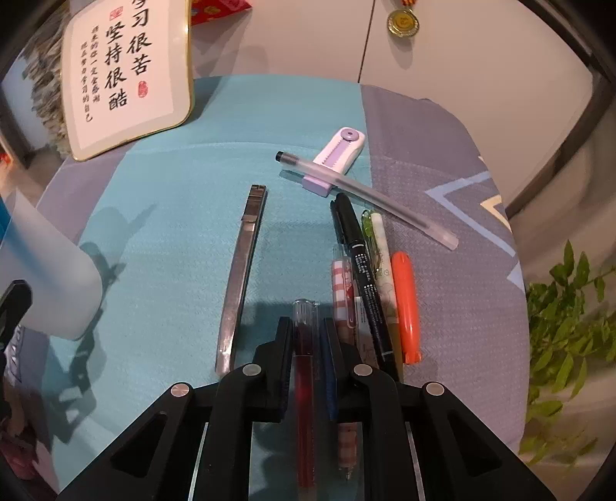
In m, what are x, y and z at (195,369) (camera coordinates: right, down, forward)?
(-0.062, 0.059, 0.114)

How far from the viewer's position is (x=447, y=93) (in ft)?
1.086

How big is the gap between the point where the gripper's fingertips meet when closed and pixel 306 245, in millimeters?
53

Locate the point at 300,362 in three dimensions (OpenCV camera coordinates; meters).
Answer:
(-0.003, 0.051, 0.115)

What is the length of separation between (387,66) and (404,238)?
1.385 feet

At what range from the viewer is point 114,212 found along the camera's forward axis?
0.154 m

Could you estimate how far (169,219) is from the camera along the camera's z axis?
15.3cm

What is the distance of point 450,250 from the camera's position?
0.507 feet

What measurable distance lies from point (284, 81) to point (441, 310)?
0.321 m

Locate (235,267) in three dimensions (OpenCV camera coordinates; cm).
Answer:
(-4.3, 0.2, 13.8)

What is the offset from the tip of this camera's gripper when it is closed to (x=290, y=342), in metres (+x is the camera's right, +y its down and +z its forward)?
(-0.008, -0.001, -0.027)

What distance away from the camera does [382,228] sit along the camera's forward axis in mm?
148

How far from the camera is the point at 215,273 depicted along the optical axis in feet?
0.456

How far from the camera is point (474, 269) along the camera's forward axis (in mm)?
149

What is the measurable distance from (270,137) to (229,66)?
408 mm

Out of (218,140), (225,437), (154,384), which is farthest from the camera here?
(218,140)

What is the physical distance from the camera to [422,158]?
0.638ft

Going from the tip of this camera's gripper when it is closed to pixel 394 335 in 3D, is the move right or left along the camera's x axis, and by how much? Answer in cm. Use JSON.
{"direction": "right", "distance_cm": 4.7}

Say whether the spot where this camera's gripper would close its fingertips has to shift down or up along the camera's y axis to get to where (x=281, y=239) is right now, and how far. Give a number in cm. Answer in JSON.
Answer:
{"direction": "up", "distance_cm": 5.2}

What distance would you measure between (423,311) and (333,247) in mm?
72

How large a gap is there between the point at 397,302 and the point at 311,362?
0.059 m

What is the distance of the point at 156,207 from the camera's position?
157mm

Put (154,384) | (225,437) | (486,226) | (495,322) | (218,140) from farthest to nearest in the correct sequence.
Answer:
(218,140)
(486,226)
(495,322)
(154,384)
(225,437)

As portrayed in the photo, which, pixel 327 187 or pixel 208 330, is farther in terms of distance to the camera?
pixel 327 187

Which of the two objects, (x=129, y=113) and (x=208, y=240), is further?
(x=129, y=113)

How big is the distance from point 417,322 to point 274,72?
54.2cm

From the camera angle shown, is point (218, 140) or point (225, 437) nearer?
point (225, 437)
